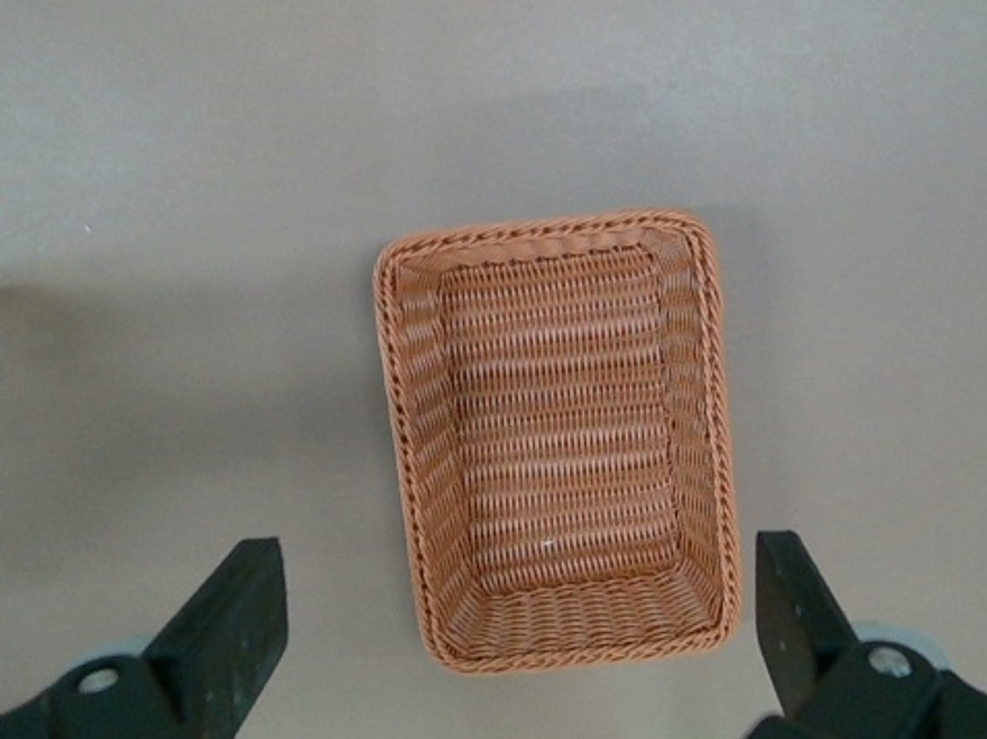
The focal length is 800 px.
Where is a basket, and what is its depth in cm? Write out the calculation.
Position in the image: (554, 345)
Edges: (540, 222), (583, 664)
Size in pixels = √((583 - 540)² + (664 - 222)²) = 444 px
Physical size ≈ 33.6 cm
Distance = focal length · physical size / size in pixels = 800 · 33.6 / 444 = 60.5 cm
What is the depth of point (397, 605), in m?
0.656
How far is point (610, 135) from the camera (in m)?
0.608
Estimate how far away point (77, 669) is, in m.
0.104
